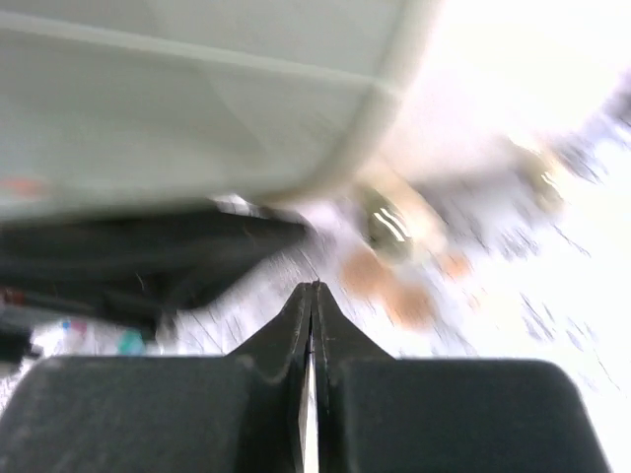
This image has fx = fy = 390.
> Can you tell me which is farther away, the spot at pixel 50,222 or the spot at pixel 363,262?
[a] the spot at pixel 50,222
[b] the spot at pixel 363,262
[b] the spot at pixel 363,262
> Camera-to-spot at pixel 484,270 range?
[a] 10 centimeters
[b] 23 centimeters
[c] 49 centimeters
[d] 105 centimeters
[b] 23 centimeters
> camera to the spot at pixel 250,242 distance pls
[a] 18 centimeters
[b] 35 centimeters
[a] 18 centimeters
